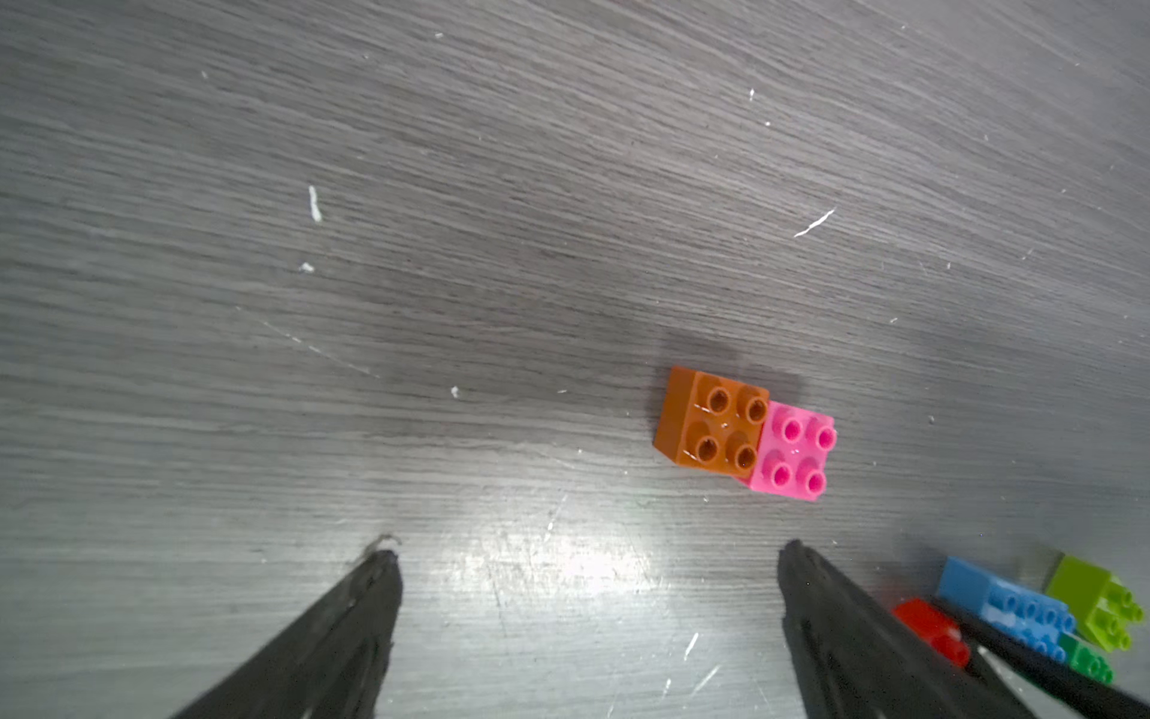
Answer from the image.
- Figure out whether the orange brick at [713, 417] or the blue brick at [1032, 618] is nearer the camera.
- The orange brick
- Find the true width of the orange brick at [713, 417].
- Roughly 3.5cm
